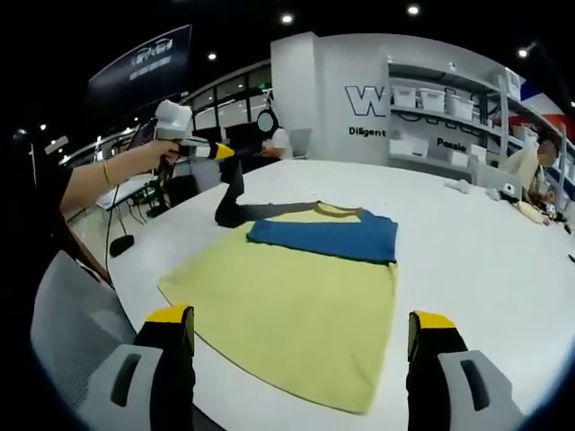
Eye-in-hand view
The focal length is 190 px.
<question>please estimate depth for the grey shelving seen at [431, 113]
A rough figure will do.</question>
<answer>I'd estimate 1335 millimetres.</answer>
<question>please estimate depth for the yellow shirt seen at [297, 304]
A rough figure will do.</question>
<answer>I'd estimate 242 millimetres.</answer>
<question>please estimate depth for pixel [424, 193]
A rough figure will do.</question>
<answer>I'd estimate 593 millimetres.</answer>
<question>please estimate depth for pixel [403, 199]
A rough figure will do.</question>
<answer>I'd estimate 541 millimetres.</answer>
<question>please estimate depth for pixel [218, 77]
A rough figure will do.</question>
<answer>I'd estimate 2995 millimetres.</answer>
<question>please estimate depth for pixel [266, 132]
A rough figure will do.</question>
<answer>I'd estimate 1989 millimetres.</answer>
